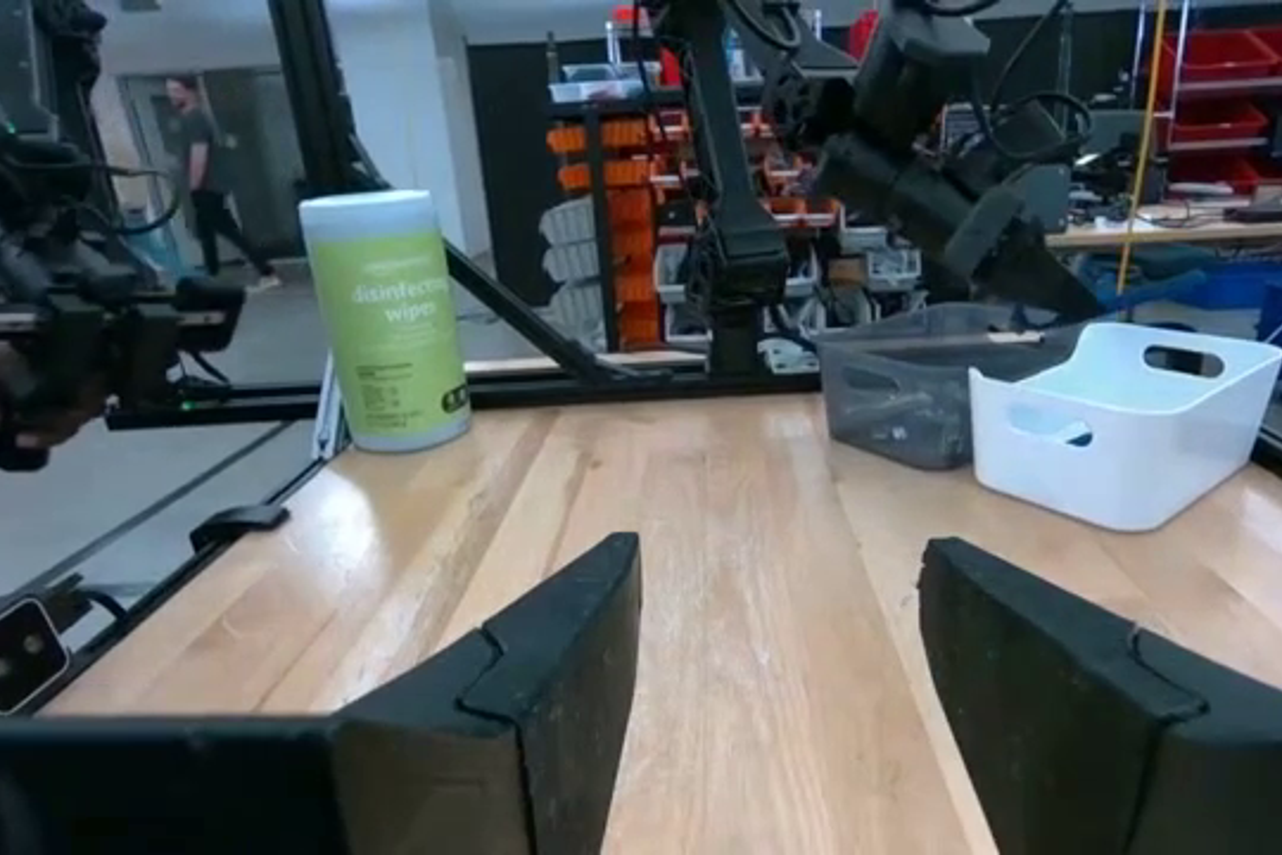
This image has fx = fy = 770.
Tip to tip, the white-lidded green cup seen at (x=369, y=229) measures about 21.0 cm.
From the image, the width of the white-lidded green cup seen at (x=369, y=229) is estimated at 10.1 cm.
The white-lidded green cup seen at (x=369, y=229) appears at a camera distance of 58.7 cm.
